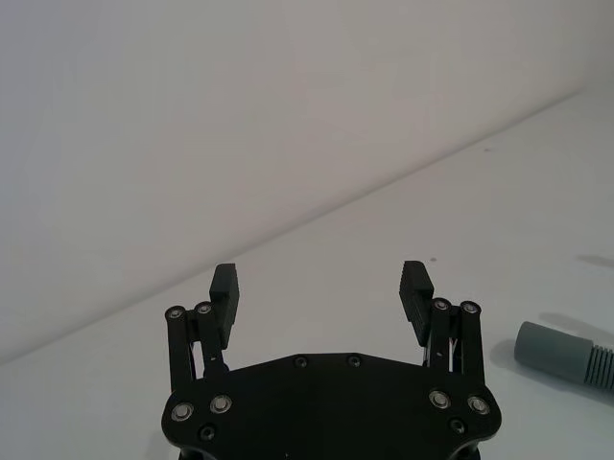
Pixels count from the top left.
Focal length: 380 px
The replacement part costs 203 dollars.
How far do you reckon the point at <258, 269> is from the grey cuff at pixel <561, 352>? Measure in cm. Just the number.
26.1
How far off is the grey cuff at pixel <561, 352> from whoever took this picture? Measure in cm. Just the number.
21.7
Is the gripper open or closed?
The gripper is open.
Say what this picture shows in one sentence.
A black two-fingered gripper is held over a plain white surface, with a grey cylindrical object partly in view at the right edge.
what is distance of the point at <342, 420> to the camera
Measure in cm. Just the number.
9.1
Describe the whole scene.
A black robotic gripper with two fingers reaches in from the bottom of the view over a mostly bare, pale surface. A plain light wall meets the surface along a diagonal line. At the right edge lies a grey cylinder with a ribbed section, cut off by the frame.
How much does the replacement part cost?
203 dollars
